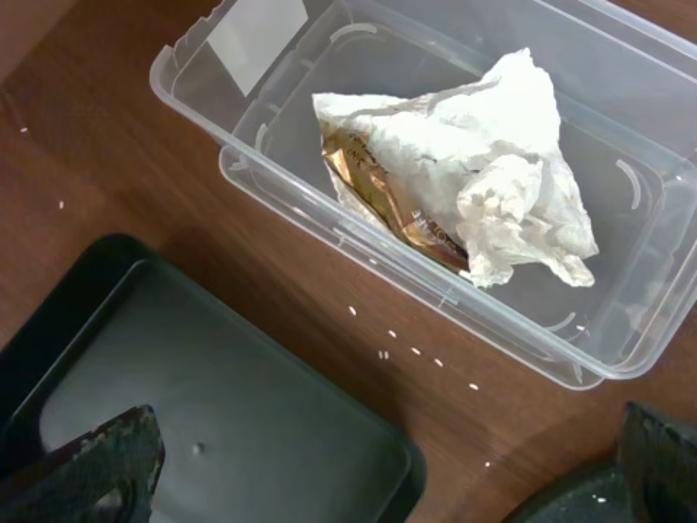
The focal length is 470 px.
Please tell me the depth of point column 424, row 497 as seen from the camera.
30.6 centimetres
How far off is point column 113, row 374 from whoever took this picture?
35.6 centimetres
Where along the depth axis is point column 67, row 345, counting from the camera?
36.4 centimetres
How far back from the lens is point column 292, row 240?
36.2 centimetres
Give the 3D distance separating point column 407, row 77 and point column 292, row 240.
16.2 centimetres
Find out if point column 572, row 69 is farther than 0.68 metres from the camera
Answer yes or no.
No
